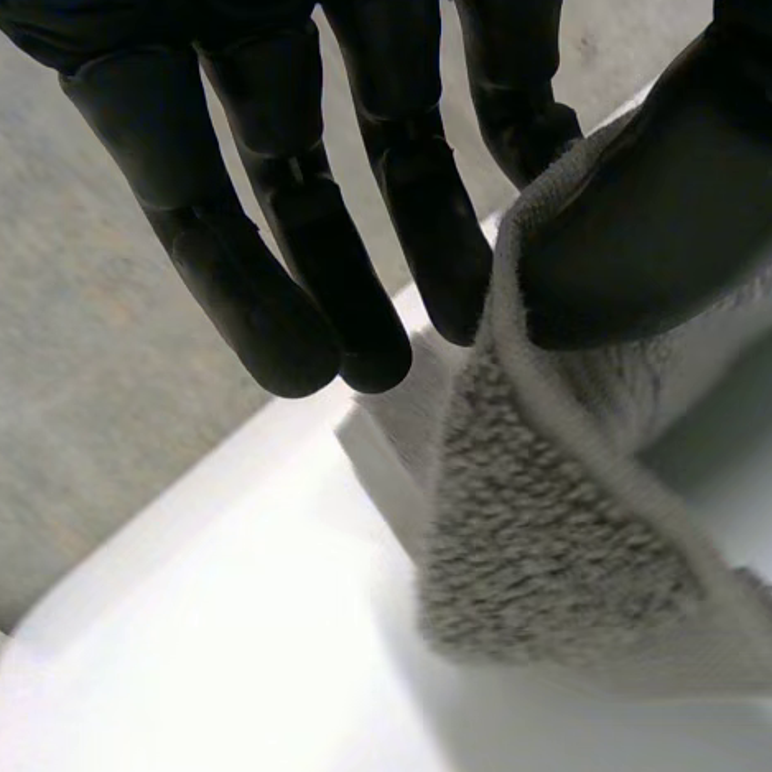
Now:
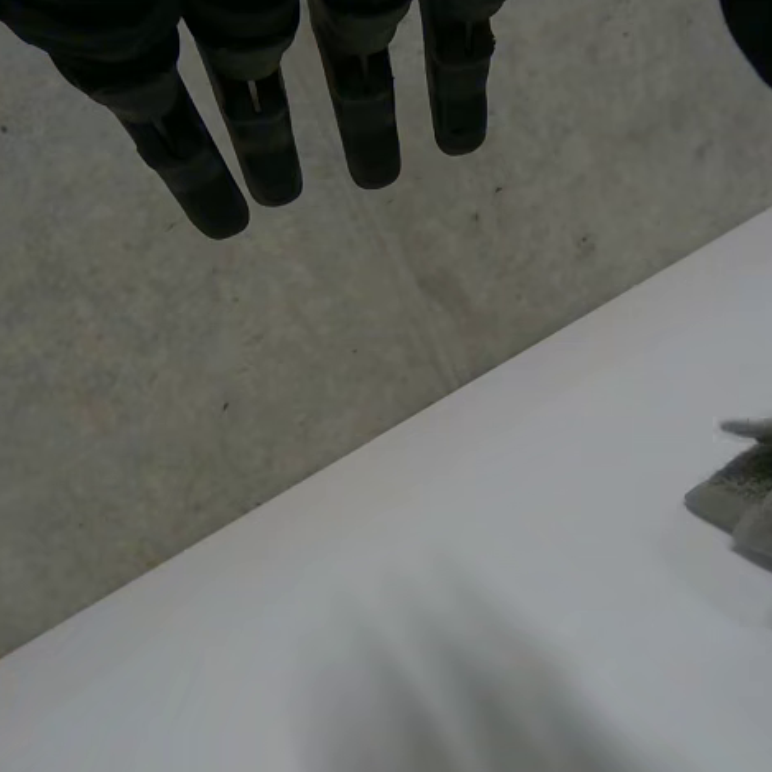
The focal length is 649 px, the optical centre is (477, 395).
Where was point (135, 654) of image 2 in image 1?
[221, 514]
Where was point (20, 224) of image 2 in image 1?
out of view
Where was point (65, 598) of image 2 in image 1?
[138, 487]
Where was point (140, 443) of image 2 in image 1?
[173, 327]
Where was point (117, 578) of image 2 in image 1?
[183, 462]
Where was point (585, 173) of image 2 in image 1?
out of view
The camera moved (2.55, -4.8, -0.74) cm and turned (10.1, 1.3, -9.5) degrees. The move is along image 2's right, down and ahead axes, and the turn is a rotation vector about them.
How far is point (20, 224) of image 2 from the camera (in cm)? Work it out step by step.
In image 1: out of view, so can't triangulate
Estimated depth ≈ 51.0 cm
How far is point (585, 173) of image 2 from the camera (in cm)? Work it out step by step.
In image 1: out of view, so can't triangulate
Estimated depth ≈ 71.9 cm
